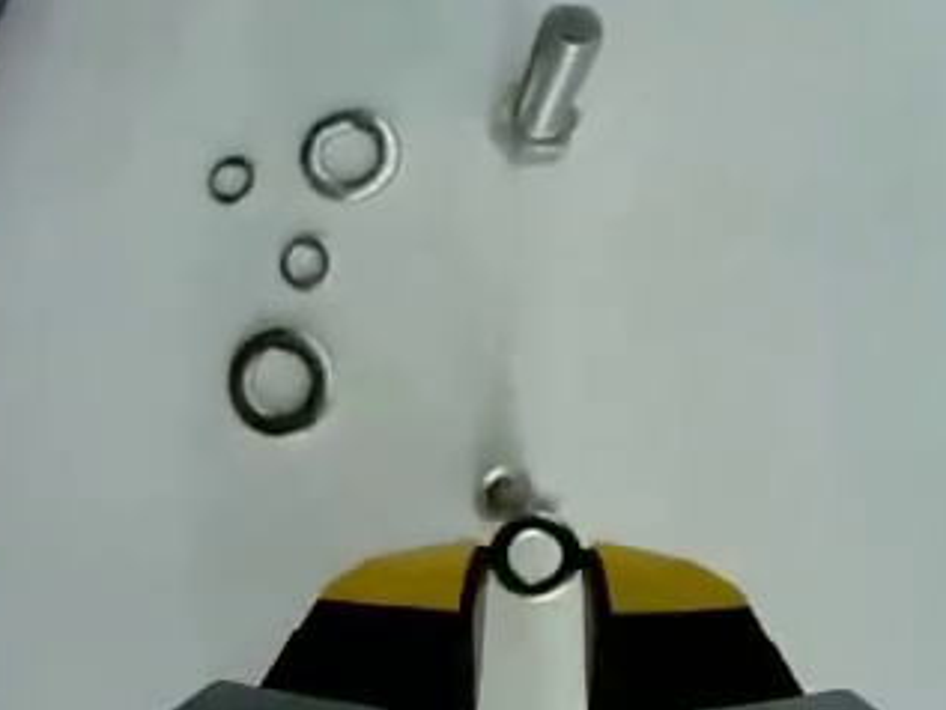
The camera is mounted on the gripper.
Q1. How wide is the small washer at (347, 123), so I know how far to open the claw? I need it in centimetres. Number only.
A1. 3.5

